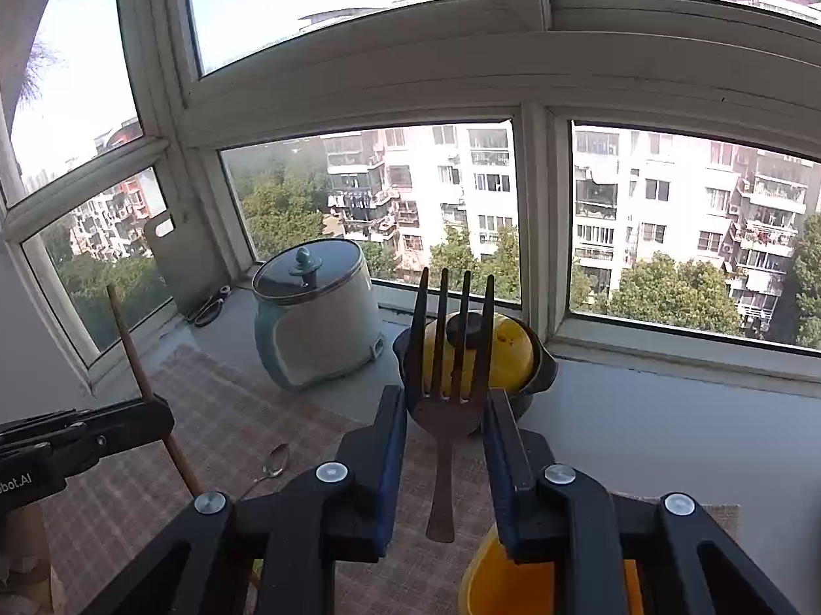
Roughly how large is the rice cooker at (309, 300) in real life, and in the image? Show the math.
True size ≈ 19.0 cm
Endpoints: (294, 247), (332, 377)
Size in the image = sqrt((332 - 294)^2 + (377 - 247)^2) = 135 px
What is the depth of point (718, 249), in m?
0.421
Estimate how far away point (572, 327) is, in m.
0.564
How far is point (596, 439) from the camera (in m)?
0.422
